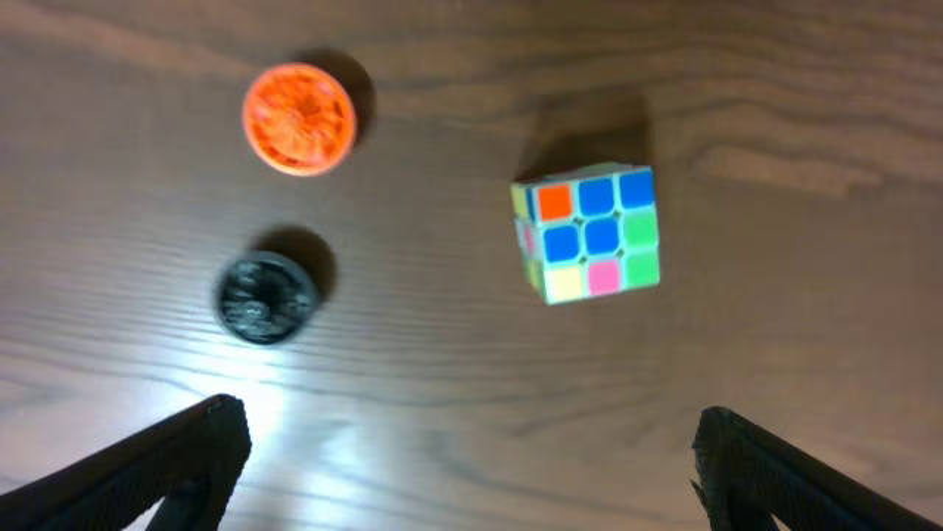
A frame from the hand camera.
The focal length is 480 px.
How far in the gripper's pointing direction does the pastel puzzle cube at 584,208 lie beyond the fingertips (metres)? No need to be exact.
It's 0.14 metres.
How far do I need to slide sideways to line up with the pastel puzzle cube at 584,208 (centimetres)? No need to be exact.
I'd say 5 centimetres right.
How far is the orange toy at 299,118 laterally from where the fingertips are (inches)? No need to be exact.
Estimate: 3 inches left.
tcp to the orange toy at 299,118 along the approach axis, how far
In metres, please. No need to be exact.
Roughly 0.16 metres.
